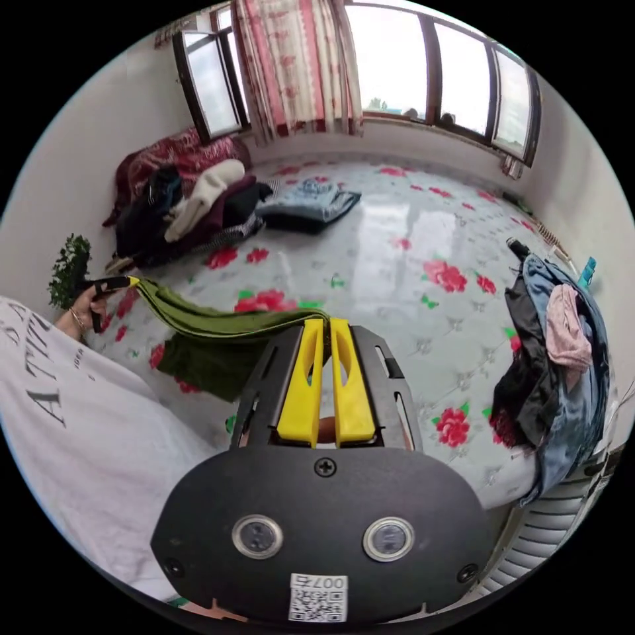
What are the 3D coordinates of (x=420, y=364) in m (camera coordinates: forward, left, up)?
(0.333, -0.210, -0.084)

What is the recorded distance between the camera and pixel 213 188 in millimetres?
471

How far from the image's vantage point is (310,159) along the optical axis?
46.19 inches

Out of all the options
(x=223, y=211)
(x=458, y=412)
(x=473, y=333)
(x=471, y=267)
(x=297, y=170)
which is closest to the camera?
(x=458, y=412)

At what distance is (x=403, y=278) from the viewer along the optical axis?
0.451 metres

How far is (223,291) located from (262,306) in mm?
150

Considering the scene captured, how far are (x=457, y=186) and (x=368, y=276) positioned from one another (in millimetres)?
1281

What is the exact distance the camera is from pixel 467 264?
466 mm

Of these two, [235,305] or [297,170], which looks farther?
[297,170]

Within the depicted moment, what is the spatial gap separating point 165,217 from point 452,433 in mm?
1036

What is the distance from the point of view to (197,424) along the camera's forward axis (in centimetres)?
30.7

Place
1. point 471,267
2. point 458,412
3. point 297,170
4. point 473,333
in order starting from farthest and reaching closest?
point 297,170
point 471,267
point 473,333
point 458,412

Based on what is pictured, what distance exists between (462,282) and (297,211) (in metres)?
0.549

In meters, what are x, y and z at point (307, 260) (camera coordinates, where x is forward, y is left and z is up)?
(0.519, 0.025, 0.181)

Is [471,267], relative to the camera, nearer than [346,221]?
Yes

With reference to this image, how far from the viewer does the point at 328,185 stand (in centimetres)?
64.1

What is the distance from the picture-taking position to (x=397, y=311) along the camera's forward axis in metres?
0.400

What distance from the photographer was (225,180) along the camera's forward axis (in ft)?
1.685

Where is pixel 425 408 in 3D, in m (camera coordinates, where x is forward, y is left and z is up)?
(0.289, -0.204, -0.159)

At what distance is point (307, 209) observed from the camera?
1.689 ft

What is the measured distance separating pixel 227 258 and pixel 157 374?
1.404 ft

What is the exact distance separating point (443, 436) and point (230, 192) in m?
0.928

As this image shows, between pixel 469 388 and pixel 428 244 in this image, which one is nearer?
pixel 469 388
